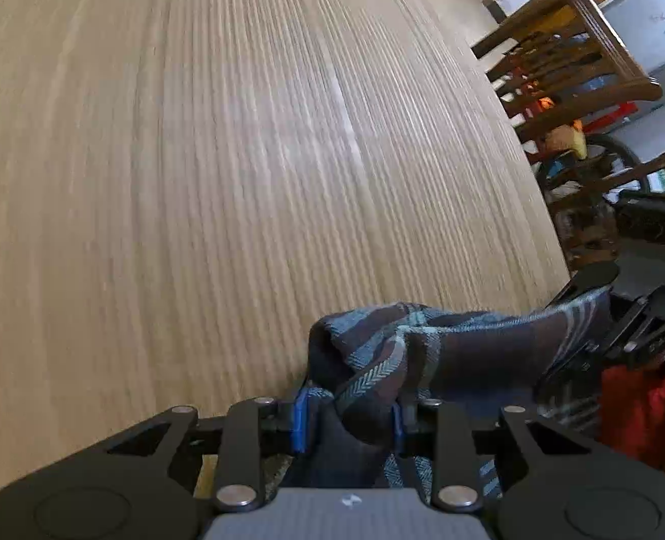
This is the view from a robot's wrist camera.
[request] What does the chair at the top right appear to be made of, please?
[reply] It appears to be made of brown wood.
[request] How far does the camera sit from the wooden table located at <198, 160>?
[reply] 0.206 m.
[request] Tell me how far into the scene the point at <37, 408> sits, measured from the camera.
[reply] 0.130 m.
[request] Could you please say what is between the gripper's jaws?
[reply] A dark plaid cloth with blue and grey stripes is between the gripper's jaws.
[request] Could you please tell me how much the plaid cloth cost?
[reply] I'm sorry, but the photo can't tell me what the cloth cost.
